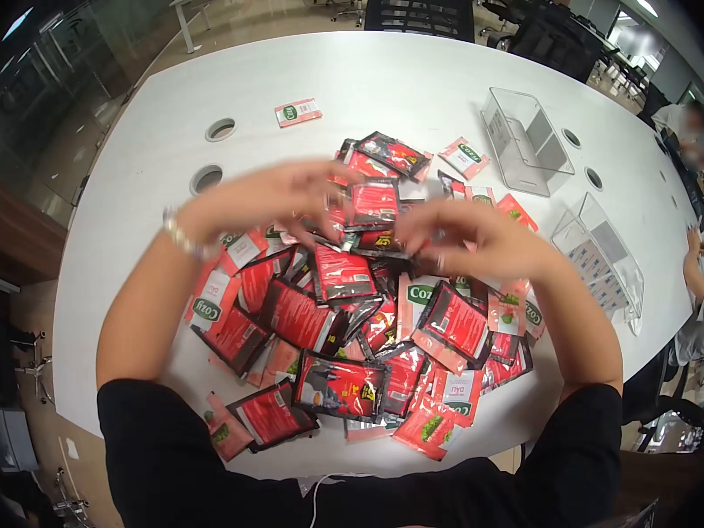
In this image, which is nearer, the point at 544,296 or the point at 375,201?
the point at 544,296

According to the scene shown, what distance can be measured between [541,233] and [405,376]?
0.30 metres

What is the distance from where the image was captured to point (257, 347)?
11.07 inches

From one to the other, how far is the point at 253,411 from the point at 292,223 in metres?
0.22

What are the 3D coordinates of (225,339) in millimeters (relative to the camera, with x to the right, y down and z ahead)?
(-148, 89, 284)

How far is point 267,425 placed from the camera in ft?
0.84

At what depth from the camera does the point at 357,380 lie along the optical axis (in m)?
0.27

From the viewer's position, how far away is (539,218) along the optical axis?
358 mm

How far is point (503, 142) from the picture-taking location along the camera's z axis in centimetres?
36.9

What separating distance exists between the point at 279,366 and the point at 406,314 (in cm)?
15.2

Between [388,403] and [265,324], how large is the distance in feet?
0.54

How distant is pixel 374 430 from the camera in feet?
0.86

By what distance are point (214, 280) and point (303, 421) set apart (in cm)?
20.4

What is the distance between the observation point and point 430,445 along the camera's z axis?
254mm

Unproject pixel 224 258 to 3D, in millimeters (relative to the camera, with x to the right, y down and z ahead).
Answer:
(-164, -8, 322)

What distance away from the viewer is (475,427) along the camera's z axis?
25.9cm

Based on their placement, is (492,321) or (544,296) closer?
(544,296)

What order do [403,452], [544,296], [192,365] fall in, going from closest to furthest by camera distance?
[544,296]
[403,452]
[192,365]

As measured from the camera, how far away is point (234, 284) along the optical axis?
0.31m

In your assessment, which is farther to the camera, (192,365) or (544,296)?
(192,365)

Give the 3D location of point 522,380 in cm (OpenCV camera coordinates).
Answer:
(22.5, 15.1, 27.8)

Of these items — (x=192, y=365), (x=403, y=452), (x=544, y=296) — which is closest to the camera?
(x=544, y=296)

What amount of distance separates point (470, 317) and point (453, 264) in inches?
4.88
